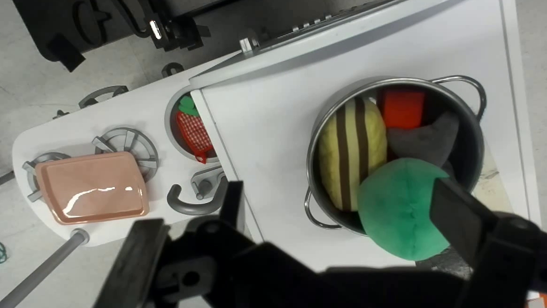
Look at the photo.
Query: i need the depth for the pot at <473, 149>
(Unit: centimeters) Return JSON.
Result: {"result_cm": 23.6}
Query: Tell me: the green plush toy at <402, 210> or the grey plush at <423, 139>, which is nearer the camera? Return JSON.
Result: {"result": "green plush toy"}
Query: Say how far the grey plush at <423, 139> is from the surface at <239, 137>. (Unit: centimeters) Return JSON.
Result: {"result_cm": 14.8}
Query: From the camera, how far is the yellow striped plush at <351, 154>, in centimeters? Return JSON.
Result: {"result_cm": 25.0}
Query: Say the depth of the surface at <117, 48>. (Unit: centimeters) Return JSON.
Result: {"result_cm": 108.2}
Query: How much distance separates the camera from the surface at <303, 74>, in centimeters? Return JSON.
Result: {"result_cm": 28.0}
